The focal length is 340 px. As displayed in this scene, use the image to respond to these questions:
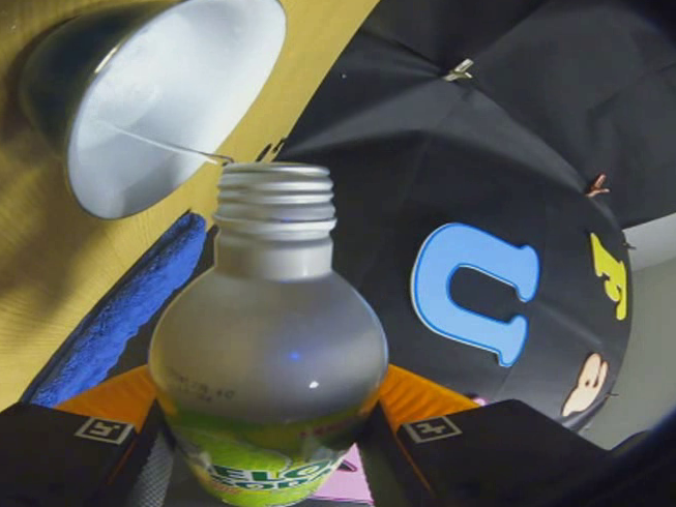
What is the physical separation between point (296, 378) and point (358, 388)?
21 millimetres

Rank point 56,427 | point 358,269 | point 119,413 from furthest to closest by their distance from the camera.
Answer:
point 358,269 → point 119,413 → point 56,427

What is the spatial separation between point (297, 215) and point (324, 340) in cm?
3.6

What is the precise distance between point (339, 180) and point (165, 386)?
0.539 meters

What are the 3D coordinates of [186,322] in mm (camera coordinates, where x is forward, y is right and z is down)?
(77, -39, 21)

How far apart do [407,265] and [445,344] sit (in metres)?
0.210

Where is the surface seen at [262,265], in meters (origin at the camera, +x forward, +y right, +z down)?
(0.080, -0.019, 0.003)

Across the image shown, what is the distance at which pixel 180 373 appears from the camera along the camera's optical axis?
7.3cm

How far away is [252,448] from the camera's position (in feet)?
0.249

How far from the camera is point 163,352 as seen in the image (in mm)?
77

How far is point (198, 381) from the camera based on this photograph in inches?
2.80

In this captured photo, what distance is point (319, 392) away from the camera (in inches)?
2.97

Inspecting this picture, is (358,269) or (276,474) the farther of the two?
(358,269)

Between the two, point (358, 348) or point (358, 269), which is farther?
point (358, 269)

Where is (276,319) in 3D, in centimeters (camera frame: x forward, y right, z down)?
(7.6, -1.4, 1.8)

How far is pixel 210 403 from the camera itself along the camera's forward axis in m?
0.071

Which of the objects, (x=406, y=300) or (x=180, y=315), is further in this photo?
(x=406, y=300)

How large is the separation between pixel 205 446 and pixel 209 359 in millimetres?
40

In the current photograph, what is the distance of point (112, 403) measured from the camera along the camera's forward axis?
0.251 ft

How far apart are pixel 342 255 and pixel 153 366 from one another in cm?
51.5

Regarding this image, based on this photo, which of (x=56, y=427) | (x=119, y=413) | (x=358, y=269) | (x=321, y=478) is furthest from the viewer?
(x=358, y=269)

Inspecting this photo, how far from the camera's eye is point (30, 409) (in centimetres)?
5.2

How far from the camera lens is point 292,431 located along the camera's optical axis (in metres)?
0.076
